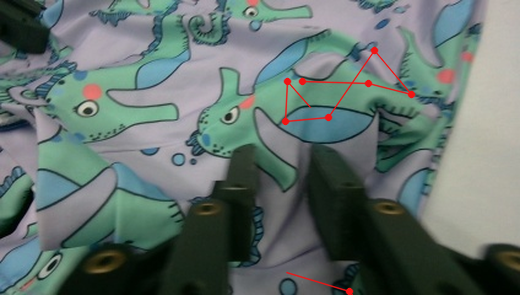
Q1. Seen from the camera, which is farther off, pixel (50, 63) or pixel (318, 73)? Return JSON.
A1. {"value": "pixel (50, 63)"}

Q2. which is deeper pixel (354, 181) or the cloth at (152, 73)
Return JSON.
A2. {"value": "cloth at (152, 73)"}

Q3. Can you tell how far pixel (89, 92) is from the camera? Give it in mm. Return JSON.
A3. {"value_mm": 148}

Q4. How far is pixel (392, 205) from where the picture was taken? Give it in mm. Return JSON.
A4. {"value_mm": 70}

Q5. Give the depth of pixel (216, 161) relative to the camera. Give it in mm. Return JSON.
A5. {"value_mm": 107}

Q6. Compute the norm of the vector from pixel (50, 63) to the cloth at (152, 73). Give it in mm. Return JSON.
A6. {"value_mm": 77}

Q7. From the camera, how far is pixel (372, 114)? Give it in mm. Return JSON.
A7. {"value_mm": 96}

